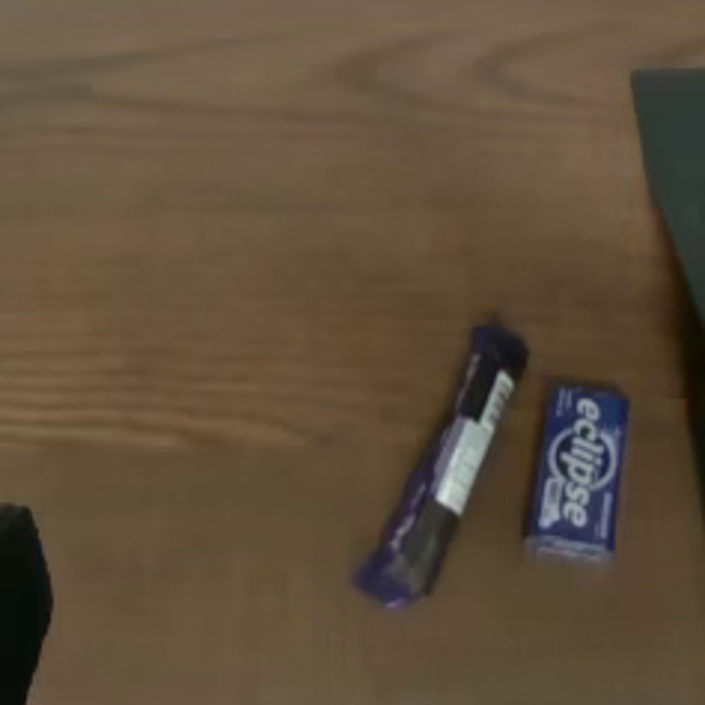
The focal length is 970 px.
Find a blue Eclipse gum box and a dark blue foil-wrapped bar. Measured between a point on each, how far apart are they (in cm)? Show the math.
Blue Eclipse gum box: at (587, 411), depth ≈ 46.4 cm
Dark blue foil-wrapped bar: at (397, 578), depth ≈ 42.4 cm
Difference in the image plane ≈ 11.0 cm
Depth difference = 46.4 - 42.4 = 4.0 cm
Distance = sqrt(difference in the image plane^2 + depth difference^2) = sqrt(11.0^2 + 4.0^2) = 11.7 cm
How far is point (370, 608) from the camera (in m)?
0.438
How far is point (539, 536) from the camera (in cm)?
43.2
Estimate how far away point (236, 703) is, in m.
0.418
